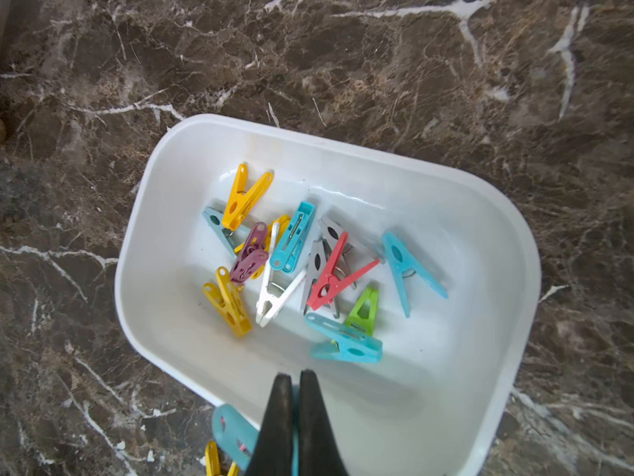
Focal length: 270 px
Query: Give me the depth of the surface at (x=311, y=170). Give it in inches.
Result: roughly 7.9 inches
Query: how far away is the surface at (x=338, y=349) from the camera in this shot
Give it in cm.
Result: roughly 19.3 centimetres
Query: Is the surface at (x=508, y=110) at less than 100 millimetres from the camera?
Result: no
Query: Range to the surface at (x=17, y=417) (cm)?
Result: roughly 29.5 centimetres
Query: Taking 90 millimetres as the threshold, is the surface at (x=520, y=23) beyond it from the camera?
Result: yes
